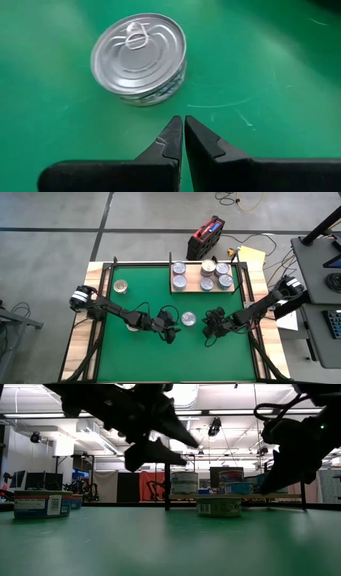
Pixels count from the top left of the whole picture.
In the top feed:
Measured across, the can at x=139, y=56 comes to 8.3 centimetres.
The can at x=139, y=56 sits 14.9 centimetres from the camera.
